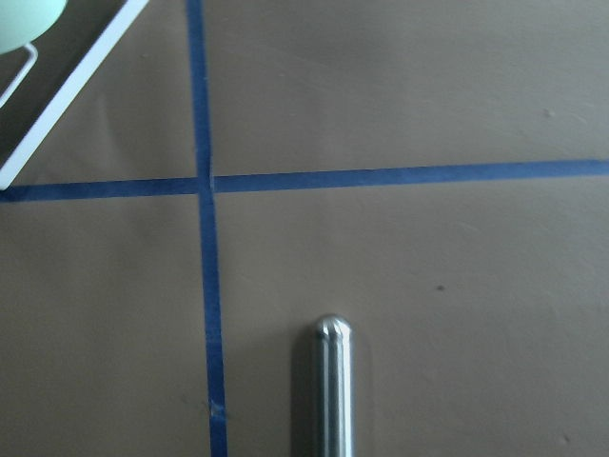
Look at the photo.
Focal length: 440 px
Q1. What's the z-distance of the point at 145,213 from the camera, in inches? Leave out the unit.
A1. 10

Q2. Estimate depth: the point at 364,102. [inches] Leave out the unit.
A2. 10

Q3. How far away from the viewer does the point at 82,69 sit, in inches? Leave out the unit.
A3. 10

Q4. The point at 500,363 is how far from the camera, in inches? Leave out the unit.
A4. 10

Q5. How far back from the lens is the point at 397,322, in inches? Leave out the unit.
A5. 10

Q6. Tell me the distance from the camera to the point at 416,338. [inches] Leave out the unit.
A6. 10

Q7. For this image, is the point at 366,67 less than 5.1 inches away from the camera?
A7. No.

